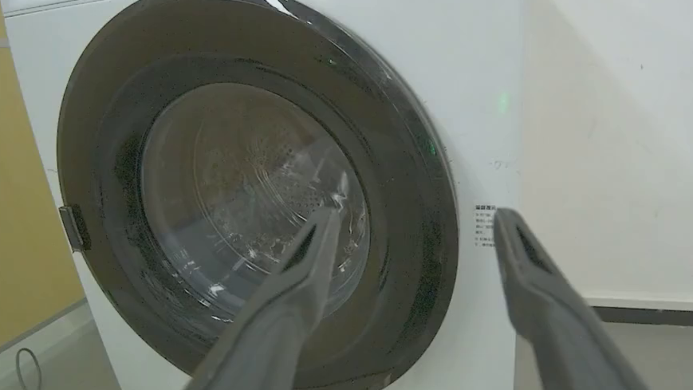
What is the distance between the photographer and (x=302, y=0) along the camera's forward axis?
1.237ft

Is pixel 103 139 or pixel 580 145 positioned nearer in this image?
pixel 103 139

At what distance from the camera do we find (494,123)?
1.137ft

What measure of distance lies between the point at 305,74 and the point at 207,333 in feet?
1.159

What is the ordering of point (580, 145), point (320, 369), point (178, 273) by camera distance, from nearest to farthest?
point (320, 369), point (178, 273), point (580, 145)

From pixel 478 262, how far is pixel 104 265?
1.520 ft

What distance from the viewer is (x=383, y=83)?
0.338 metres

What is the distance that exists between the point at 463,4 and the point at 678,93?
610 mm

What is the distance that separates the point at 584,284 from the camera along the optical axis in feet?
2.731

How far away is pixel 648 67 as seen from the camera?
0.647 meters

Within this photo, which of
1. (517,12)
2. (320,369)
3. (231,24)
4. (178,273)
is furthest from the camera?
(178,273)

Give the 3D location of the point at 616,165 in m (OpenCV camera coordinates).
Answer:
(0.548, -0.061, 0.725)

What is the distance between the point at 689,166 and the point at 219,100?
0.850 meters

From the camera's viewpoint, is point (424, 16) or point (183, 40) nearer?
point (424, 16)

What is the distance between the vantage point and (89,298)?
62.0 cm

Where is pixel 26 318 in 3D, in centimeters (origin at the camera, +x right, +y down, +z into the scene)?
(-79.9, 31.1, 107.1)

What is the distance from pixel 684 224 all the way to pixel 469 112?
2.344ft

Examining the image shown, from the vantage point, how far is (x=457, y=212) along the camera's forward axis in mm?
351

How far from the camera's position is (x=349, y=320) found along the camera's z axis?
1.488 ft

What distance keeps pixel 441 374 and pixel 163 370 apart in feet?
1.376

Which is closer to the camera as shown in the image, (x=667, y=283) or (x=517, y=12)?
(x=517, y=12)

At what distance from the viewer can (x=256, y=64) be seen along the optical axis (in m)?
0.386

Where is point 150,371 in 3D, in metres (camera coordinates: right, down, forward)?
(-0.294, 0.267, 0.629)
